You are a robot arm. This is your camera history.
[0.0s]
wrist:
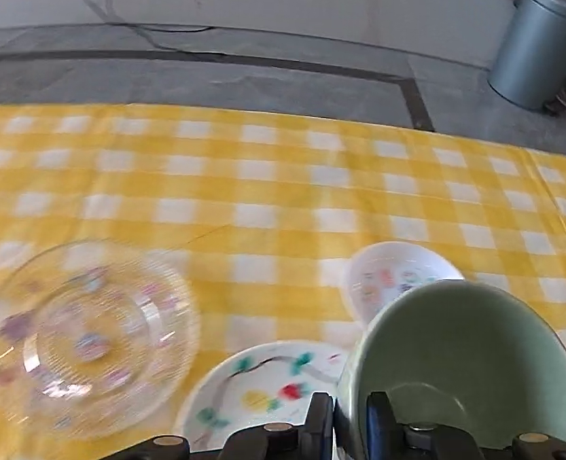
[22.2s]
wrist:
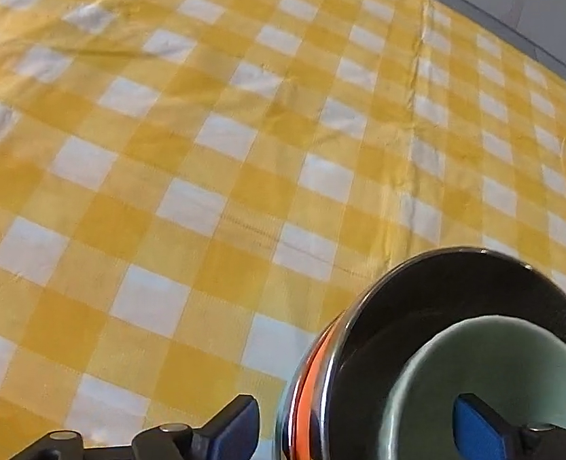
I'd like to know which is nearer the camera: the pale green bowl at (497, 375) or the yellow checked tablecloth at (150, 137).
the pale green bowl
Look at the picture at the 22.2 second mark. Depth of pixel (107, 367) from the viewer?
0.20 m
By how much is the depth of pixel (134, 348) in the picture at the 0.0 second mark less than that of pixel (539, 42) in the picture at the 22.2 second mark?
1.21 m
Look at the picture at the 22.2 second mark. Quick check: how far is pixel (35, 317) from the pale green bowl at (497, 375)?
0.18 m
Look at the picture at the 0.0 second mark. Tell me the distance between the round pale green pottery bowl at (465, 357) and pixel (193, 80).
1.26 m
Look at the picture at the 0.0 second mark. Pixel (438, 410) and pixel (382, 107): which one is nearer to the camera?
pixel (438, 410)
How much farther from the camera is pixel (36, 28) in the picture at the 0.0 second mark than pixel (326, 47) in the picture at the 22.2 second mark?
1.13 m
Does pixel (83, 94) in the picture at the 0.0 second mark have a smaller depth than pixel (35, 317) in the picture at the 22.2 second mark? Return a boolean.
false
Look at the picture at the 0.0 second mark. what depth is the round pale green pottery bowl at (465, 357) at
0.18 m
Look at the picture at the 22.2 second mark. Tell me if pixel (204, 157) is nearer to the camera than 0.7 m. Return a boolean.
true
